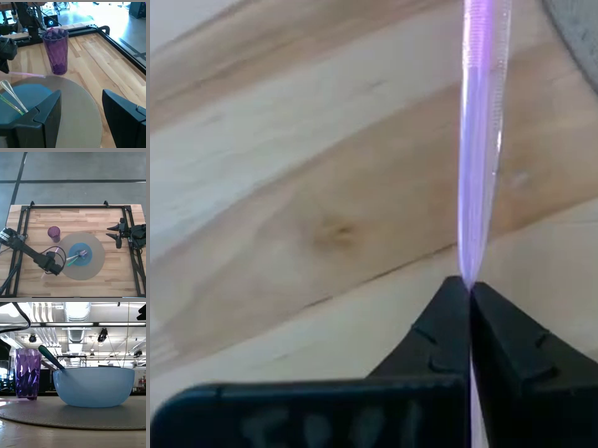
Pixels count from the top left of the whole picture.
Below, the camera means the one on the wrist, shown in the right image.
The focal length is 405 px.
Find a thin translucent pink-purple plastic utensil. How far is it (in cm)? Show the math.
Pixel: (480, 137)
Endpoints: (462, 142), (500, 145)
Span in the image = √((500 - 462)² + (145 - 142)²) = 38 px
True span ≈ 1.0 cm
Depth = focal length × true span / span in the image = 405 × 1.0 / 38 = 10.7 cm
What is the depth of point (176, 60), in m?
0.11
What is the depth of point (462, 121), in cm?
10.8
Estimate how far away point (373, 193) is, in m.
0.12
